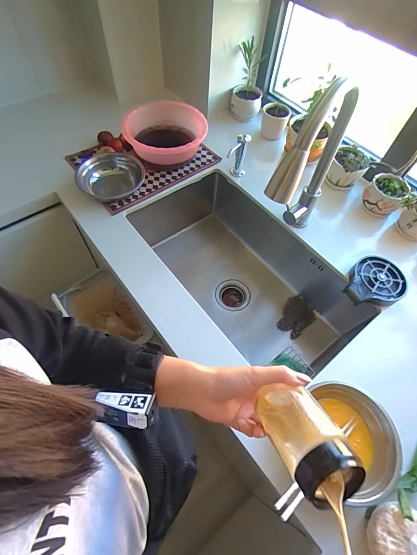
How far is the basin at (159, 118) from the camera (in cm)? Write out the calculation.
Endpoints: (121, 130), (208, 130)
True size ≈ 25.5 cm
Size in pixels = 208 - 121 = 87 px
Focal length ≈ 280 px
Distance = focal length * true size / size in pixels = 280 * 25.5 / 87 = 82.1 cm
